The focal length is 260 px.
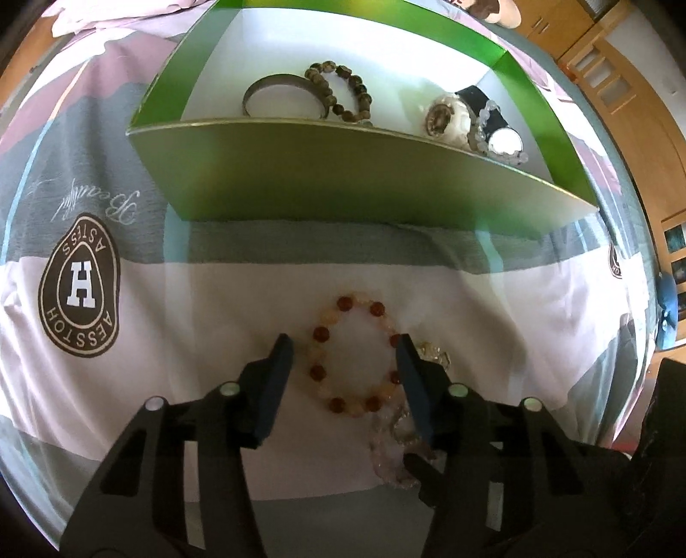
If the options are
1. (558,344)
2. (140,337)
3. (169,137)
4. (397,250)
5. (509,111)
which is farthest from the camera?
(509,111)

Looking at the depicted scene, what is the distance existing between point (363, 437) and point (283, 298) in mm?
84

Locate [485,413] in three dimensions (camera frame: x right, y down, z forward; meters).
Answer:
(0.042, 0.042, 0.062)

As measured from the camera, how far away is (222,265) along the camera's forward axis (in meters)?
0.122

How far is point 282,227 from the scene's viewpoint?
13.4cm

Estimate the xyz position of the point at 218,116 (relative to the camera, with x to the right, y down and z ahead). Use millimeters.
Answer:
(-81, -102, 136)

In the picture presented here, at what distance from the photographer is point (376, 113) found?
172 mm

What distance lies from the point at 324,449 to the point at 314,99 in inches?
8.60

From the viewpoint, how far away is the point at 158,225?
11.6 cm

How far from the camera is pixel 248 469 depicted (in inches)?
3.94

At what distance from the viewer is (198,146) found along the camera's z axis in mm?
68

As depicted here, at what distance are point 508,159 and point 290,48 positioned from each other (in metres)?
0.207

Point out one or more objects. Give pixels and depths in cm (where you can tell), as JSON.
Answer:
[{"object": "green box", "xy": [343, 180], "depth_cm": 10.1}, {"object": "red-bead bracelet", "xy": [354, 356]}]

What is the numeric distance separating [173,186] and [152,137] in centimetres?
3.3

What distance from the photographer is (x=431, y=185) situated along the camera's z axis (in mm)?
107

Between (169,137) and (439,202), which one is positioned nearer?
(169,137)

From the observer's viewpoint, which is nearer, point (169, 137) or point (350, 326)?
point (169, 137)

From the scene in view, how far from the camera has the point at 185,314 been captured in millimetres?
111
